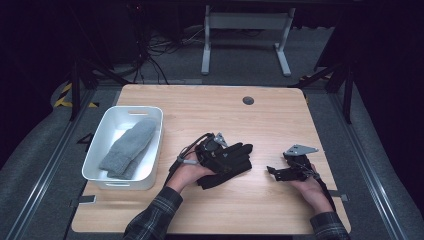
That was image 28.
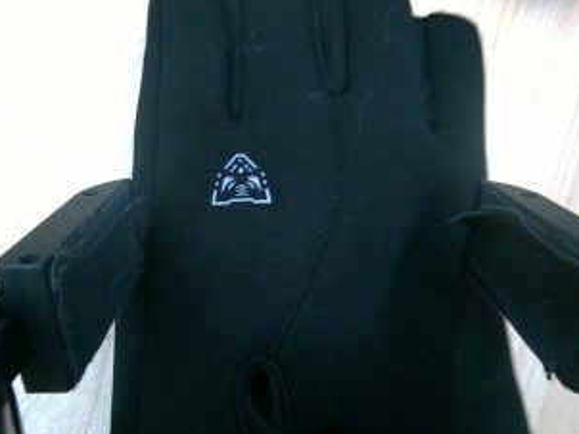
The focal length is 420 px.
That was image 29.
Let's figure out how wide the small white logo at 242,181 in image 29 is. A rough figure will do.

13 millimetres

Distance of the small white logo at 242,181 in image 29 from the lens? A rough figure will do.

116 millimetres

